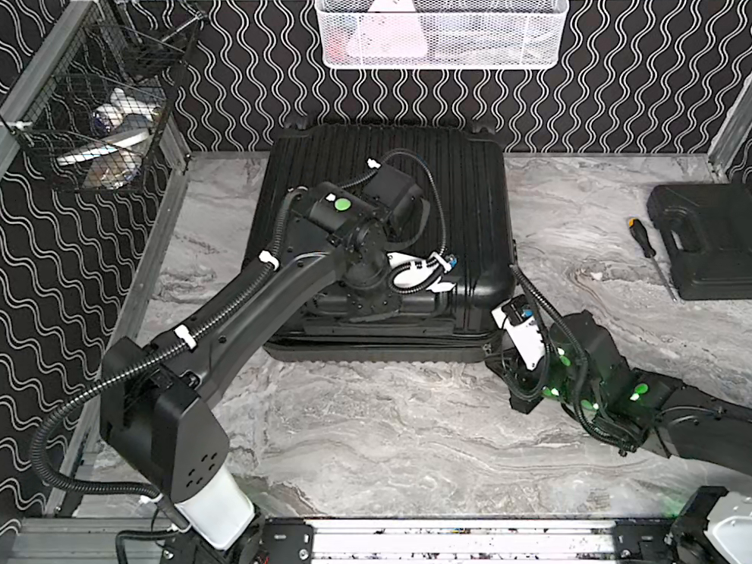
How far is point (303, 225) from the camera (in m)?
0.542
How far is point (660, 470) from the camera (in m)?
0.828
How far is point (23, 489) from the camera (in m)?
0.779
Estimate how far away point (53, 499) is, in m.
0.842
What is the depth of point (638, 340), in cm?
96.1
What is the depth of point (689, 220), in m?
1.048
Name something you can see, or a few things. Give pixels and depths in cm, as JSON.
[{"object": "pink triangular card", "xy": [391, 29], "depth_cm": 88.5}, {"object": "black wire corner basket", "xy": [93, 115], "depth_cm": 85.6}, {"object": "black plastic tool case", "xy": [718, 240], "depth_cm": 102.0}, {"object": "silver items in black basket", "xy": [121, 127], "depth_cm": 87.2}, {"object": "black handled screwdriver", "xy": [640, 231], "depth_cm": 108.2}]
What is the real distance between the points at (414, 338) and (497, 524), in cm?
27.9
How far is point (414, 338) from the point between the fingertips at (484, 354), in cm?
10.6
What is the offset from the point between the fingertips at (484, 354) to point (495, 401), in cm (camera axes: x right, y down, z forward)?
2.3, 9.0, 5.9
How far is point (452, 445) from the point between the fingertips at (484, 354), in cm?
14.8
